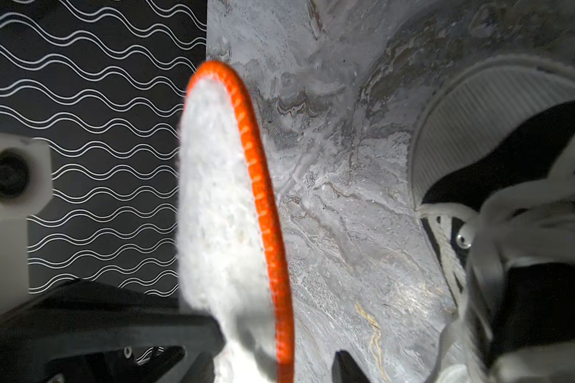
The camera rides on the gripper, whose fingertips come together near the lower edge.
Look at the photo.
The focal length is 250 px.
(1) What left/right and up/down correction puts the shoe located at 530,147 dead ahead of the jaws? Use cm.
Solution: 10.8 cm to the right and 6.6 cm up.
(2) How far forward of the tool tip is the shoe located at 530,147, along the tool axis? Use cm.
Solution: 4.9 cm.
